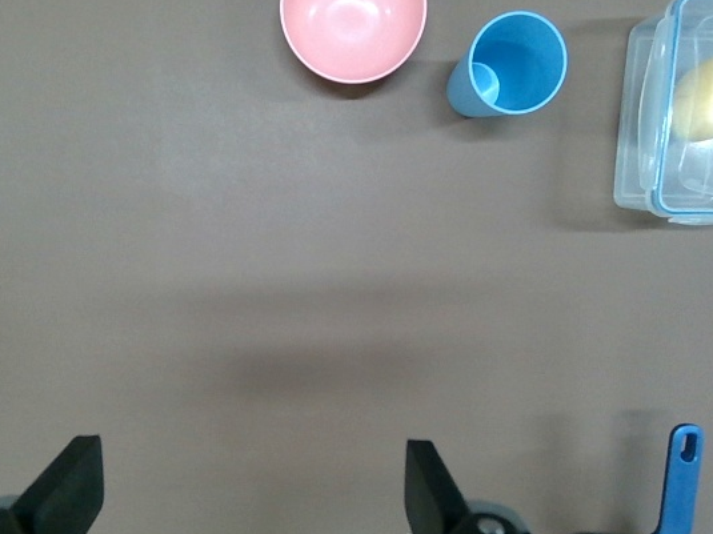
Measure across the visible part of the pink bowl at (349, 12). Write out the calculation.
Real size ≈ 13.7 cm
Opposite edges: (280, 12), (425, 12)
Size in the image = 425 - 280 = 145 px
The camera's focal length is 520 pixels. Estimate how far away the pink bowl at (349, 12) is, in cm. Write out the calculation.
Distance from the camera = focal length · real size / size in the image = 520 · 13.7 / 145 = 49.1 cm
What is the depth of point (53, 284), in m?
0.55
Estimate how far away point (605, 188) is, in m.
0.55
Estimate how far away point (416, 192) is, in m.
0.55
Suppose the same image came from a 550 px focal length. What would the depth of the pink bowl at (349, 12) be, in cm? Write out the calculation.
Distance from the camera = focal length · real size / size in the image = 550 · 13.7 / 145 = 52.0 cm
